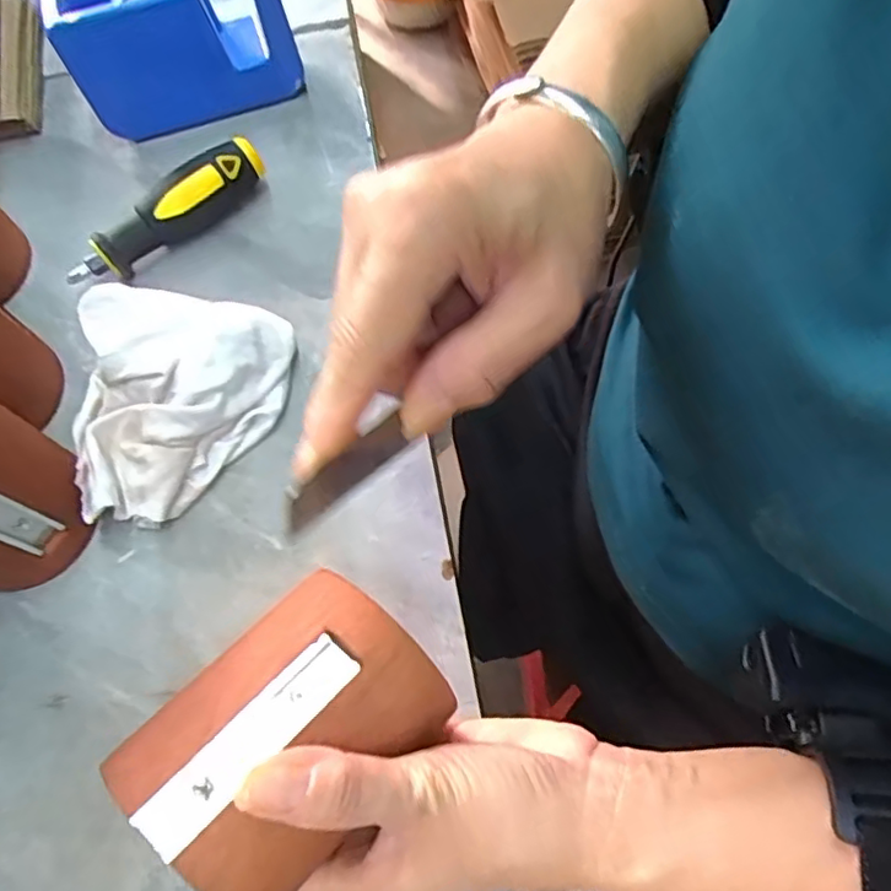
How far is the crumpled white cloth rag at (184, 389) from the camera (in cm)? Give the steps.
Edges: (159, 289), (159, 527)
Real size ~ 12.1 cm
Apparent size = 527 - 289 = 238 px
Focal length ~ 690 px
Distance from the camera = focal length * real size / apparent size = 690 * 12.1 / 238 = 35.1 cm
